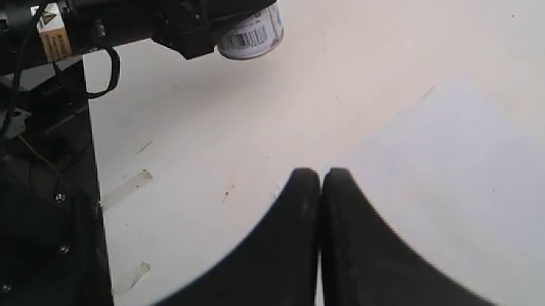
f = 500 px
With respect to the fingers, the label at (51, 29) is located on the left.
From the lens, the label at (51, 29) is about 33.4 cm away.
